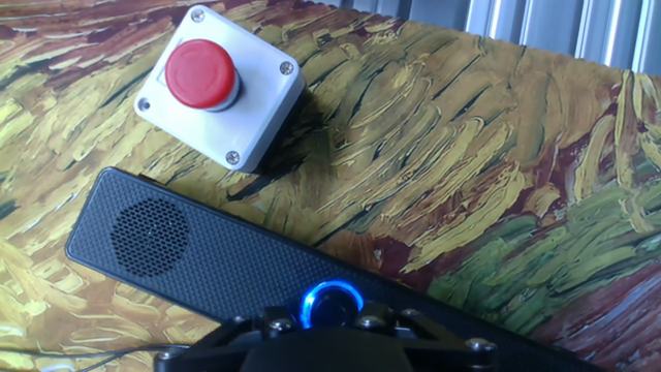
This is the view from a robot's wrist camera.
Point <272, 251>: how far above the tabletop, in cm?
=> Relative to the tabletop, the height of point <272, 251> is 5 cm.
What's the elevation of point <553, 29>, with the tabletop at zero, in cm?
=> Measured up from the tabletop, point <553, 29> is at 0 cm.
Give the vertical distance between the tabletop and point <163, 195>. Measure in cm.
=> Relative to the tabletop, the height of point <163, 195> is 5 cm.
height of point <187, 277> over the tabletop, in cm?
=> Point <187, 277> is 5 cm above the tabletop.
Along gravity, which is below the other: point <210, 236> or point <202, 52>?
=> Of point <210, 236> and point <202, 52>, point <210, 236> is lower.
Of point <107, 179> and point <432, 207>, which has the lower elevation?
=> Of point <107, 179> and point <432, 207>, point <432, 207> is lower.
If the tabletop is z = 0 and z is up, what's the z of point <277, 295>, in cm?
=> Relative to the tabletop, the height of point <277, 295> is 5 cm.
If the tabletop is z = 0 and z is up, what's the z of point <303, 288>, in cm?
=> Point <303, 288> is 5 cm above the tabletop.
